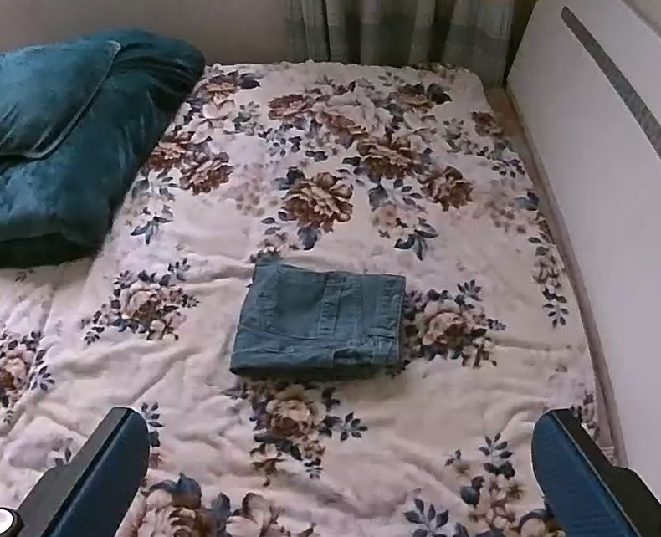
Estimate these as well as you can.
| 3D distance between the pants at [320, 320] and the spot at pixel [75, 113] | 83.8 cm |
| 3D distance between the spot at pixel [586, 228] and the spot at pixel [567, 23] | 60.4 cm |
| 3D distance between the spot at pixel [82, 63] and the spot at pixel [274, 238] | 75.0 cm |
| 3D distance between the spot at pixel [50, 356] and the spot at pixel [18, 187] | 44.2 cm |
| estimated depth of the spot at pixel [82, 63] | 121.3 cm |
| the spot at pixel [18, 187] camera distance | 107.8 cm |
